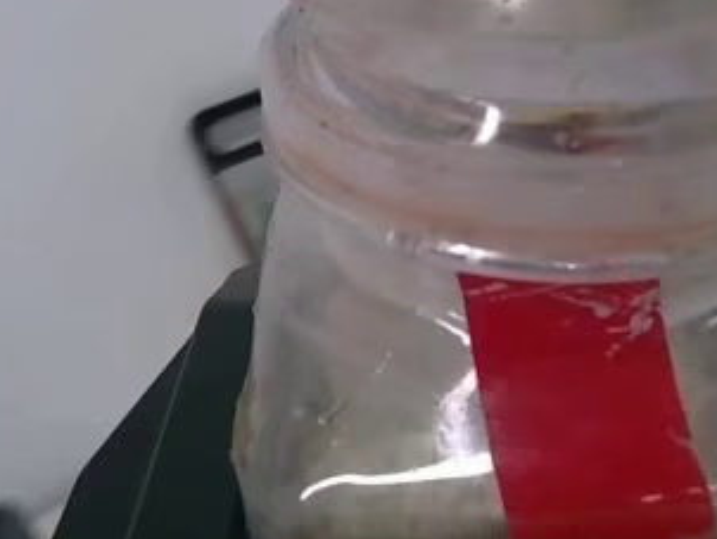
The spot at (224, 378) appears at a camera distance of 71 mm.
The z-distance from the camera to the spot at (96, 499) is 68 mm.
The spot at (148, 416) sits 73 mm from the camera.
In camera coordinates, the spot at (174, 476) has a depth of 66 mm.
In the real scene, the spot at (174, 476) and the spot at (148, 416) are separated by 8 mm, point to point.
